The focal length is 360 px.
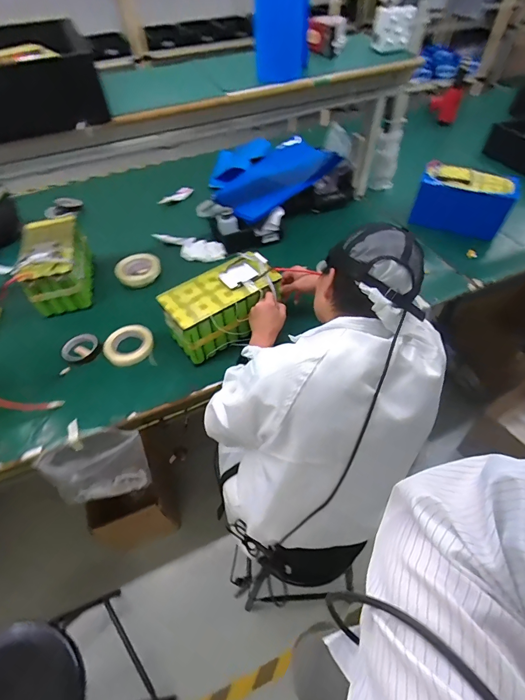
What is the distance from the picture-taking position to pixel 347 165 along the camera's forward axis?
1117 millimetres

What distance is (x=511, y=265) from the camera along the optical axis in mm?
1021

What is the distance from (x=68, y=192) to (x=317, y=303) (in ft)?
3.72

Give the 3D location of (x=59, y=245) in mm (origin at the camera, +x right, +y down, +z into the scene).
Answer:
(-546, -282, 966)

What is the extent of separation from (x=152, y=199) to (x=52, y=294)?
601 millimetres

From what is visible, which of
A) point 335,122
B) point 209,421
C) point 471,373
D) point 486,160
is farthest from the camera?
point 471,373

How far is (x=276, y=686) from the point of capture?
103.9 cm

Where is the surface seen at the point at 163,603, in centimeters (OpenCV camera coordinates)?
(-31.0, 79.4, 112.4)

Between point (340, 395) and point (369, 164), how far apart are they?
960 mm

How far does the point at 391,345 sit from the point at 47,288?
2.892 ft

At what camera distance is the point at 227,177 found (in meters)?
1.31

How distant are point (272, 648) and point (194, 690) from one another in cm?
24.4

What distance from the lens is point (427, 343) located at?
0.65 m

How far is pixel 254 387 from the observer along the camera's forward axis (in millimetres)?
584

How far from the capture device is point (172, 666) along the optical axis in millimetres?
1056

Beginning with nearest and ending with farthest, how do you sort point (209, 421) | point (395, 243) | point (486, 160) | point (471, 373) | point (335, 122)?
point (395, 243)
point (209, 421)
point (335, 122)
point (486, 160)
point (471, 373)

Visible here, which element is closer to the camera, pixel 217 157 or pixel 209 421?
pixel 209 421

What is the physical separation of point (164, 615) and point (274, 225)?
1.26 meters

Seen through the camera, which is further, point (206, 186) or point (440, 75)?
point (440, 75)

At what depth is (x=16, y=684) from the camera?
707 mm

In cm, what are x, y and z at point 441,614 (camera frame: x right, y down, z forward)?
(9.5, 14.0, 19.0)

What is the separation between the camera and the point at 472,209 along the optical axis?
3.671 ft

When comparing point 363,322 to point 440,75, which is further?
point 440,75
